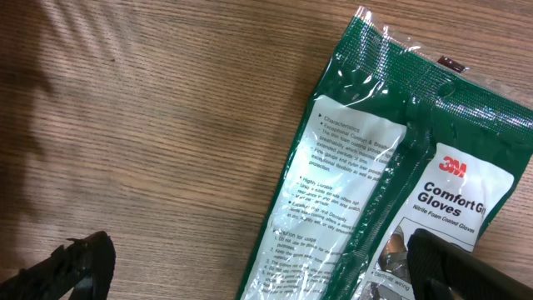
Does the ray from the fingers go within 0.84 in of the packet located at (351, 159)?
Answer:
no
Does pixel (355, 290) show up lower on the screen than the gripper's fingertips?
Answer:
yes
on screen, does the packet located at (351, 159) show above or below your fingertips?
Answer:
above
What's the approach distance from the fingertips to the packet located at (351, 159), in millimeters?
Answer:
61
